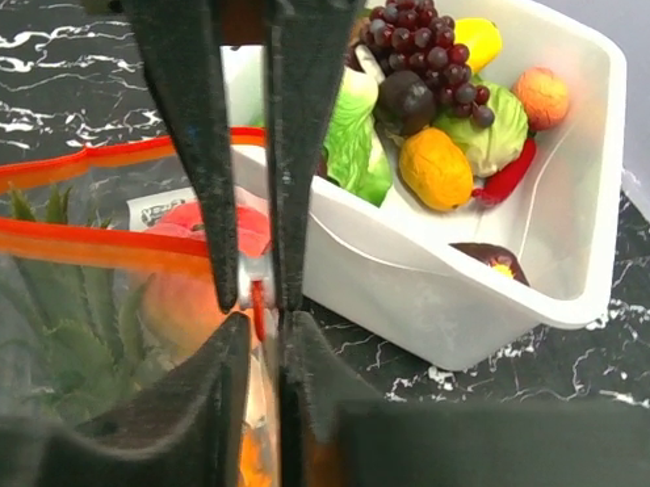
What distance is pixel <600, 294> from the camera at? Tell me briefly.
Depth: 37.7 cm.

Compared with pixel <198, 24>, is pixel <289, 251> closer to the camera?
no

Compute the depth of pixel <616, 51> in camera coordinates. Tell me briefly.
61.0 cm.

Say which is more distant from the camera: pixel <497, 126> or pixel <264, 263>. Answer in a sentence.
I think pixel <497, 126>.

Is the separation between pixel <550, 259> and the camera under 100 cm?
yes

